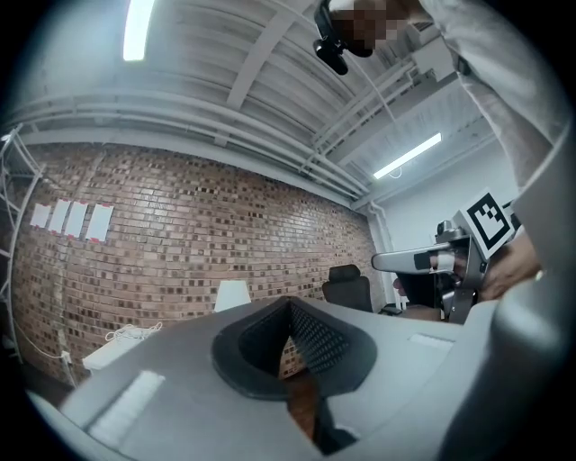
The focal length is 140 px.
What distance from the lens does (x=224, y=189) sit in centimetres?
130.5

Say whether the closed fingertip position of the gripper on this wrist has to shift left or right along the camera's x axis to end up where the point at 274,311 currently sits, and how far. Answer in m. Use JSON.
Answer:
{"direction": "left", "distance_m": 0.018}

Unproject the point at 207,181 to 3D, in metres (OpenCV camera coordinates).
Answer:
(-0.814, -0.491, 1.218)

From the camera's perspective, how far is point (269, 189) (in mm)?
1671

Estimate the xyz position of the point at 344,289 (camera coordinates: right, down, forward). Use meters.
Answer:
(0.601, 0.639, 1.322)

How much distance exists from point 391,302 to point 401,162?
296.0 cm

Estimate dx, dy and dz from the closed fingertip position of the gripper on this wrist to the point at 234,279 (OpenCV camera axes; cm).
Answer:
(-46.3, 37.2, 96.6)

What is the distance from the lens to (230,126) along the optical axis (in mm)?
1139

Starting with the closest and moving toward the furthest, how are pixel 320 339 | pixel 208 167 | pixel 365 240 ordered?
pixel 320 339 → pixel 208 167 → pixel 365 240

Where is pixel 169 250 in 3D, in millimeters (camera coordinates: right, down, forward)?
(-913, 163, 849)

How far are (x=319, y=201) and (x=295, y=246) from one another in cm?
104.6

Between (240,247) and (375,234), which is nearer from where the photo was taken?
(240,247)

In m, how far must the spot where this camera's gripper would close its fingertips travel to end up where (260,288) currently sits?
1.202

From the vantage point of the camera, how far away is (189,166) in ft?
3.760

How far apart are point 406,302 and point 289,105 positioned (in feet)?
13.365

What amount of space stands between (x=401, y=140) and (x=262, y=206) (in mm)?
2756

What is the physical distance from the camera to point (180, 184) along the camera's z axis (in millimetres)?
1045

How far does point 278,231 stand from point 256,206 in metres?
0.376

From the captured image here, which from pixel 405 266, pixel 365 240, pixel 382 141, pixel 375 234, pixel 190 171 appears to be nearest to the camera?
pixel 405 266

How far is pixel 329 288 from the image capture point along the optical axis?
134.3 cm

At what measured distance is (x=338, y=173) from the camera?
2.209m

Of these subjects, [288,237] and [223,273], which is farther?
[288,237]

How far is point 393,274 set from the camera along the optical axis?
2.428 metres

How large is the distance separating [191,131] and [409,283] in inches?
85.07

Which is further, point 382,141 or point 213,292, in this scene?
point 382,141

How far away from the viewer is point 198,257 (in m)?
0.968

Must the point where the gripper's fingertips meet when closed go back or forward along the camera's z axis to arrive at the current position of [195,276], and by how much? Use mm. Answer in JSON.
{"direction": "forward", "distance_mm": 796}
